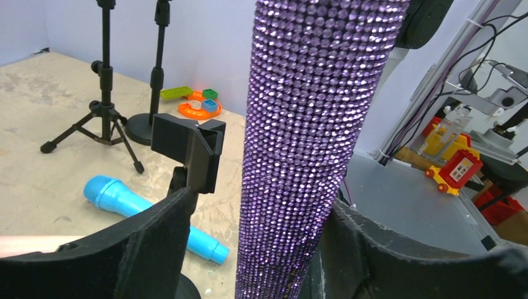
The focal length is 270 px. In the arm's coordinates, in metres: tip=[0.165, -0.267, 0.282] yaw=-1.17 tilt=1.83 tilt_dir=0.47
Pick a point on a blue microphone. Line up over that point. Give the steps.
Blue microphone: pixel (107, 192)
Going straight down, the gripper lands: below the image
Error right in the image ~ -0.169 m
Error up in the image ~ 0.183 m
Image right, in the arm's axes = (cos(yaw), sin(yaw)) = (cos(-1.17), sin(-1.17)) = (0.390, -0.921)
Image up, in the arm's axes = (-sin(yaw), cos(yaw)) = (0.921, 0.390)
Move = error right * image right + error up * image up = -0.169 * (0.390, -0.921) + 0.183 * (0.921, 0.390) = (0.103, 0.227) m
Target = tip + move = (0.165, -0.267) + (0.103, 0.227) = (0.268, -0.040) m
Distance to move = sqrt(0.103**2 + 0.227**2) = 0.249 m
Lined up before the move (within 0.02 m)? 0.249 >= 0.02, so no
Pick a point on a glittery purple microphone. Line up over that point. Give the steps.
Glittery purple microphone: pixel (323, 40)
Going straight down, the gripper lands: below the image
Error right in the image ~ -0.007 m
Error up in the image ~ -0.046 m, after correcting for the viewing angle (in raw pixels, the point is above the landing spot)
Image right, in the arm's axes = (cos(yaw), sin(yaw)) = (cos(-1.17), sin(-1.17)) = (0.390, -0.921)
Image up, in the arm's axes = (-sin(yaw), cos(yaw)) = (0.921, 0.390)
Move = error right * image right + error up * image up = -0.007 * (0.390, -0.921) + (-0.046) * (0.921, 0.390) = (-0.045, -0.011) m
Target = tip + move = (0.165, -0.267) + (-0.045, -0.011) = (0.120, -0.278) m
Distance to move = sqrt((-0.045)**2 + (-0.011)**2) = 0.046 m
Lined up before the move (within 0.02 m)? 0.046 >= 0.02, so no
